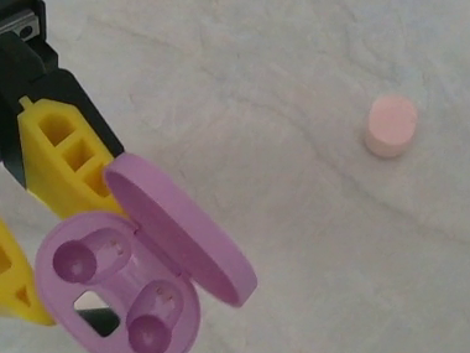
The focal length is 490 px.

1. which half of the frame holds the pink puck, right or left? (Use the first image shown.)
right
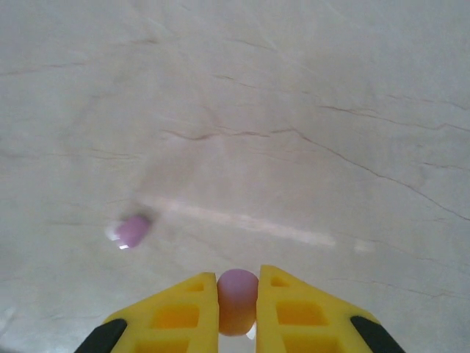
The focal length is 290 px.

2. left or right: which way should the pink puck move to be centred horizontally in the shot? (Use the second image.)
right
